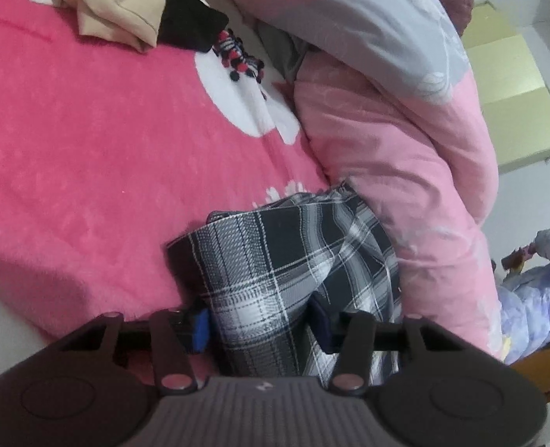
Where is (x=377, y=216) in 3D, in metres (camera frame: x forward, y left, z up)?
(0.311, -0.116, 0.009)

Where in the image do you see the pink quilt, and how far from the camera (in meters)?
(409, 149), 0.292 meters

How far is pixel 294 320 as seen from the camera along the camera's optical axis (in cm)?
12.6

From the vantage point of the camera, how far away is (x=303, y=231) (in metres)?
0.154

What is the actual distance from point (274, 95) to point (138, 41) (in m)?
0.172

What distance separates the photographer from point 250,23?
0.278 meters

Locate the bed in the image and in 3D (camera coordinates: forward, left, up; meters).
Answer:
[85, 149], at (0.108, 0.086, 0.035)

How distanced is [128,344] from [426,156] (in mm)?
331

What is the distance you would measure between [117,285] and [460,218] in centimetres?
36.5

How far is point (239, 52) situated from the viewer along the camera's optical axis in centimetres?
24.0

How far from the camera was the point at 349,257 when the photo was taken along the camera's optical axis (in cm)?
19.4

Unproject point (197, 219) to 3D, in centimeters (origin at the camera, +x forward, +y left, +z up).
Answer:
(15.7, 4.3, 0.2)

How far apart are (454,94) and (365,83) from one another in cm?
10.6

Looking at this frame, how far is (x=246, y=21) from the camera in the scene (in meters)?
0.274

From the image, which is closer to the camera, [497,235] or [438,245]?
[438,245]

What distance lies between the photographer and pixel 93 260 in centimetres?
9.6

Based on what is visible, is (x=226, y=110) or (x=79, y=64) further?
(x=226, y=110)

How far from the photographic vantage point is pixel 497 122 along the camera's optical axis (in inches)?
46.36

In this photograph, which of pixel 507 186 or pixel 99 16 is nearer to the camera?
pixel 99 16

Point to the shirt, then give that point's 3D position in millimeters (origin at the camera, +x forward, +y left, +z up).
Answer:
[292,258], at (137, -8, -17)
